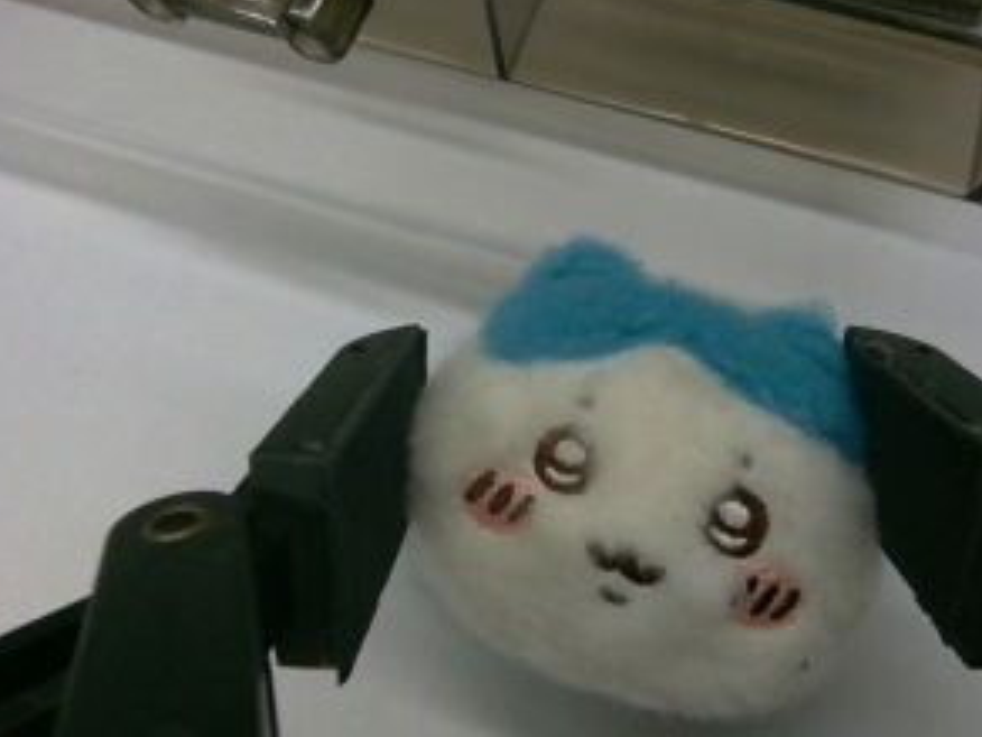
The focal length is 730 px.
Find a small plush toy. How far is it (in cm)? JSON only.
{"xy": [644, 503], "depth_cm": 7.0}
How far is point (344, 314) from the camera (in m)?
0.14
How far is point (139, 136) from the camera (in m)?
0.15
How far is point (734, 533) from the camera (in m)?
0.07
